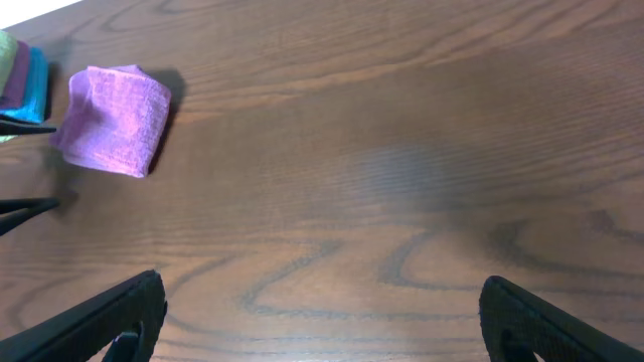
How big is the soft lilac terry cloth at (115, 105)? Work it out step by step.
Real size ≈ 13.8 cm
Edges: (95, 168), (129, 65)
Apparent size = √((129 - 95)² + (168 - 65)²) = 108 px
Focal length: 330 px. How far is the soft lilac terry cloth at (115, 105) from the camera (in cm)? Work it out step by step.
Distance = focal length · real size / apparent size = 330 · 13.8 / 108 = 42.2 cm
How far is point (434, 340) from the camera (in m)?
0.258
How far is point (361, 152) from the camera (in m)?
0.337
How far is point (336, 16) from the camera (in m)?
0.419
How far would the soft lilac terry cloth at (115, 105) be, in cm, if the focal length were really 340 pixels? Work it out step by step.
Distance = focal length · real size / apparent size = 340 · 13.8 / 108 = 43.4 cm
